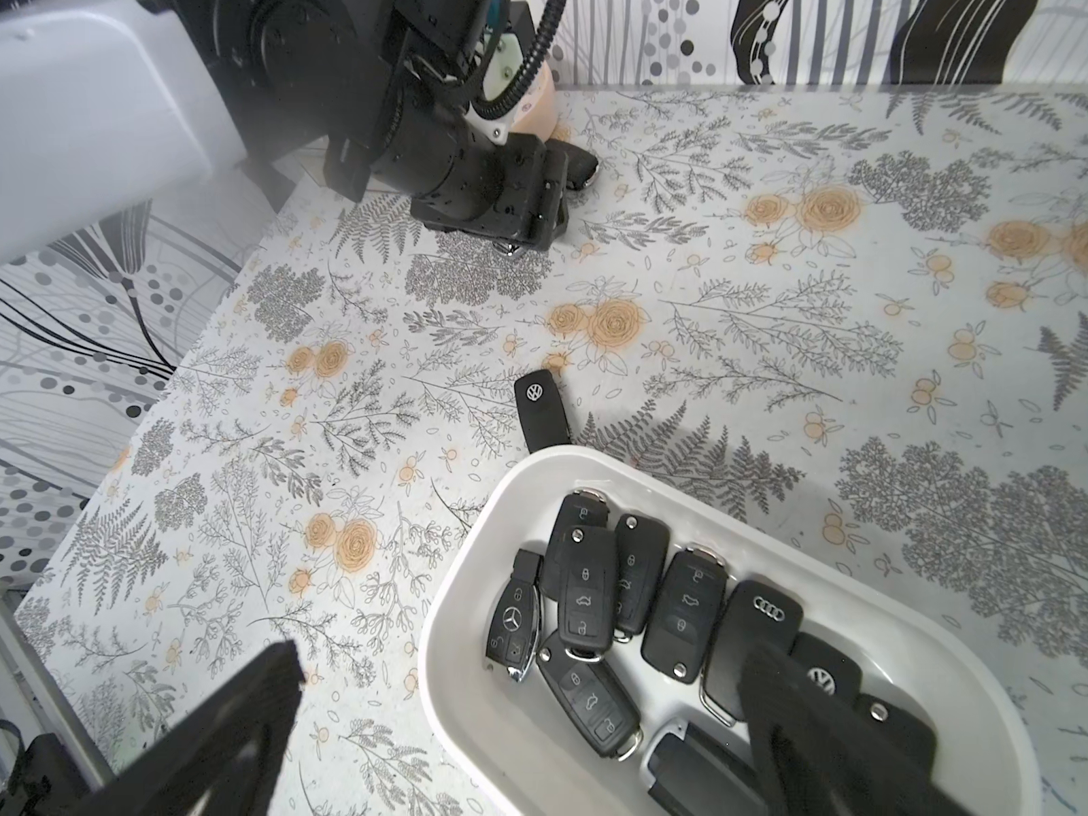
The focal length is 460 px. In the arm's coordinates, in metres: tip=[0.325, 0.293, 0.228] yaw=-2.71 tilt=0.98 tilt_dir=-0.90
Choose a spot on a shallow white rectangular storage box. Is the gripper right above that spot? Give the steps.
Shallow white rectangular storage box: pixel (500, 723)
Spot straight below the gripper: (638, 664)
Offset right in the picture: about -0.082 m
Offset up in the picture: about -0.029 m
Picture right, in the arm's axes = (cos(yaw), sin(yaw)) = (cos(-2.71), sin(-2.71)) = (-0.908, -0.418)
Picture up, in the arm's axes = (-sin(yaw), cos(yaw)) = (0.418, -0.908)
Move = offset right * picture right + offset up * picture up = -0.082 * (-0.908, -0.418) + (-0.029) * (0.418, -0.908) = (0.062, 0.061) m
Target = tip + move = (0.325, 0.293) + (0.062, 0.061) = (0.387, 0.354) m
Distance to move = sqrt(0.062^2 + 0.061^2) = 0.087 m
Lined up (within 0.02 m)? 0.087 >= 0.02, so no
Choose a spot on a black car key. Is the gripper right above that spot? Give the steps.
Black car key: pixel (691, 593)
Spot straight below the gripper: (638, 664)
Offset right in the picture: about 0.036 m
Offset up in the picture: about 0.034 m
Picture right, in the arm's axes = (cos(yaw), sin(yaw)) = (cos(-2.71), sin(-2.71)) = (-0.908, -0.418)
Picture up, in the arm's axes = (-sin(yaw), cos(yaw)) = (0.418, -0.908)
Move = offset right * picture right + offset up * picture up = 0.036 * (-0.908, -0.418) + 0.034 * (0.418, -0.908) = (-0.018, -0.046) m
Target = tip + move = (0.325, 0.293) + (-0.018, -0.046) = (0.307, 0.247) m
Distance to move = sqrt((-0.018)^2 + (-0.046)^2) = 0.049 m
Lined up (within 0.02 m)? 0.049 >= 0.02, so no
